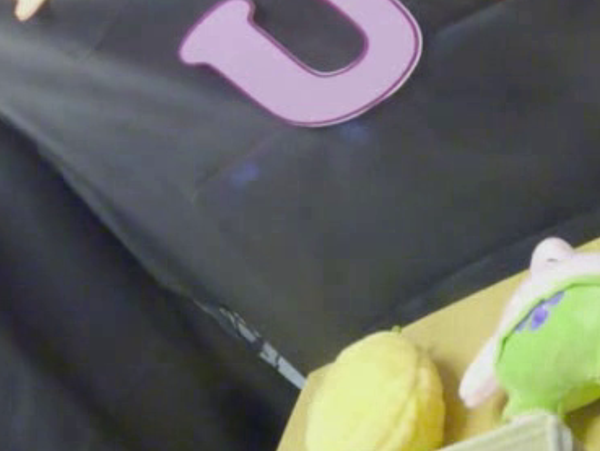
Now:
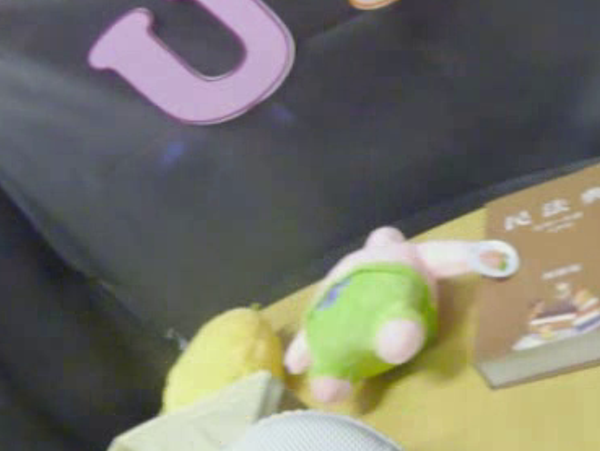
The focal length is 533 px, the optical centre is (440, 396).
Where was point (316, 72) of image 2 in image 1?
[439, 70]
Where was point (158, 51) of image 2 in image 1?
[263, 43]
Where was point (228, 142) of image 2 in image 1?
[344, 146]
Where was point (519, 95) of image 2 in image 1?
out of view
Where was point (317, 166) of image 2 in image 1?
[453, 173]
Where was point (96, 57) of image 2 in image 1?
[189, 51]
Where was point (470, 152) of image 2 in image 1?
out of view
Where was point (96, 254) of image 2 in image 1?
[194, 273]
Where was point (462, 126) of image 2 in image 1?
out of view
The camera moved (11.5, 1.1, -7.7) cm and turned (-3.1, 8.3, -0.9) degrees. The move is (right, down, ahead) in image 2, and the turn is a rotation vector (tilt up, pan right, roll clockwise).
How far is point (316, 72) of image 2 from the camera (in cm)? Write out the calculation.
In image 1: (439, 70)
Lens distortion: too large to triangulate
Estimated depth ≈ 60.5 cm
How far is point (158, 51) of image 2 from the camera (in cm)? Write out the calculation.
In image 1: (263, 43)
Lens distortion: too large to triangulate
Estimated depth ≈ 54.9 cm
